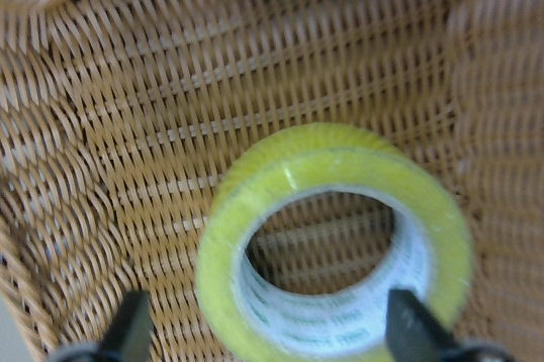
With depth held fixed, what translation aligns the gripper with the tape at (x=305, y=340), in inches?
right: 0.8 inches, down: 1.6 inches
How far past the fingertips, in the pointing direction, is the tape at (x=305, y=340), in inches?
2.0 inches
